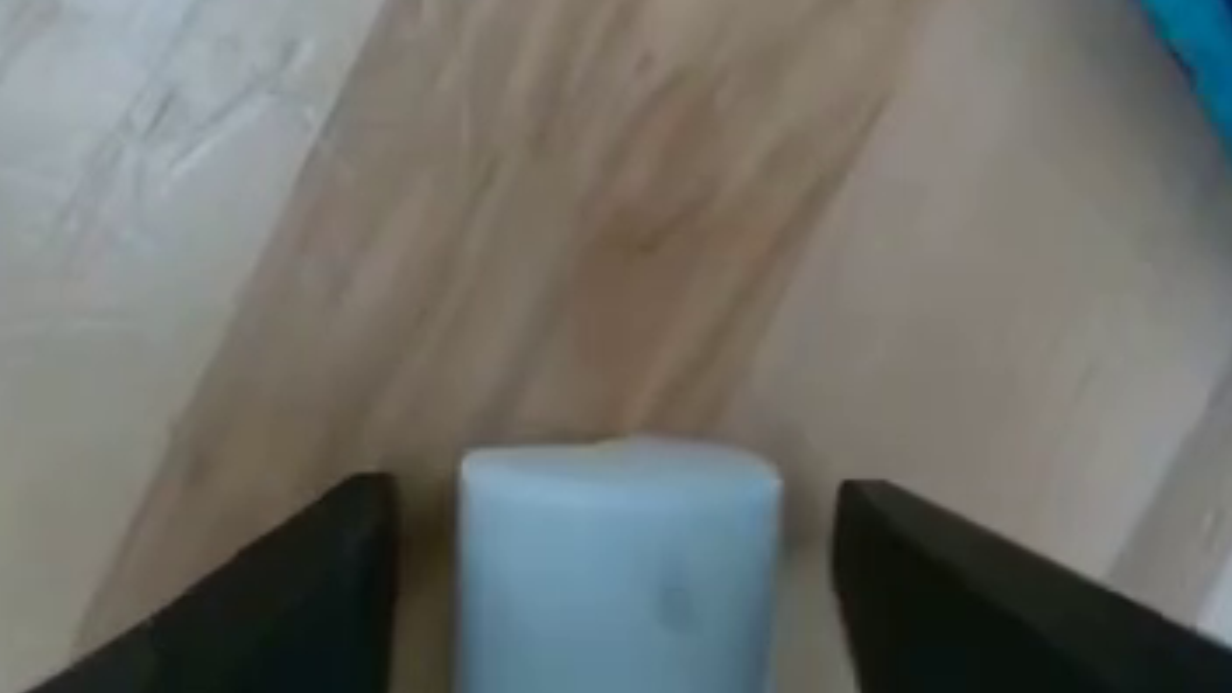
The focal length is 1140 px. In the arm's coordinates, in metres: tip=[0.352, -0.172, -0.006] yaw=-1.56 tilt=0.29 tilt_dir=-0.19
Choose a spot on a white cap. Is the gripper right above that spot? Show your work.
White cap: at (617, 642)
Spot straight below the gripper: (630, 535)
Gap right in the image ≈ -0.004 m
Gap up in the image ≈ -0.003 m
Image right, in the arm's axes = (cos(yaw), sin(yaw)) = (cos(-1.56), sin(-1.56)) = (0.011, -1.000)
Image up, in the arm's axes = (-sin(yaw), cos(yaw)) = (1.000, 0.011)
Move = gap right × image right + gap up × image up = -0.004 × (0.011, -1.000) + (-0.003) × (1.000, 0.011) = (-0.003, 0.004) m
Goal = tip + move = (0.352, -0.172) + (-0.003, 0.004) = (0.349, -0.168) m
Length of the move = √((-0.003)² + 0.004²) = 0.005 m
Lined up (within 0.02 m)? 0.005 < 0.02, so yes
